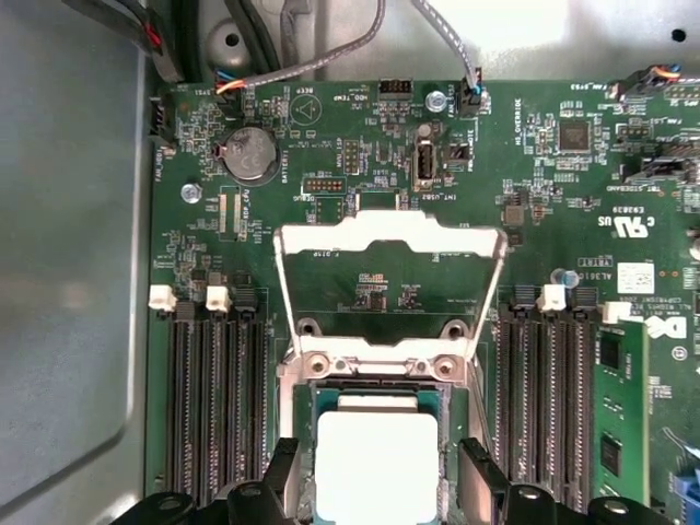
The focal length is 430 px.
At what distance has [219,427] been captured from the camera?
16.4 cm

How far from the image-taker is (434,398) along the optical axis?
15.7 centimetres

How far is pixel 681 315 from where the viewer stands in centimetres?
15.9

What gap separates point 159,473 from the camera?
0.541ft

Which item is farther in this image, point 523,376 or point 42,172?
point 523,376

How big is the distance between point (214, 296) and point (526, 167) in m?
0.124

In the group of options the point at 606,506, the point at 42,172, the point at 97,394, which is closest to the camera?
the point at 606,506

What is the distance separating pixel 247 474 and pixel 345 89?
15.2cm

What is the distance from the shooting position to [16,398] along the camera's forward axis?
110mm

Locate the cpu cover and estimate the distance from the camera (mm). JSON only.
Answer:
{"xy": [388, 235], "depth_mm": 165}

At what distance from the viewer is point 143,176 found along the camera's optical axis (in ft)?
0.547

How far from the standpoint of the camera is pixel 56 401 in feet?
0.405

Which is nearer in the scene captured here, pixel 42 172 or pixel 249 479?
pixel 42 172

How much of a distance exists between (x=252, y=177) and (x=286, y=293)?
46 millimetres

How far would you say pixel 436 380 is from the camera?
158 millimetres

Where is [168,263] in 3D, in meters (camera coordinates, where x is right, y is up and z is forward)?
(-0.071, 0.002, 0.169)

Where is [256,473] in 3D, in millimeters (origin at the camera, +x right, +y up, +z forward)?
(-36, -78, 162)

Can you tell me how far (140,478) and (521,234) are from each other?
17.3 centimetres
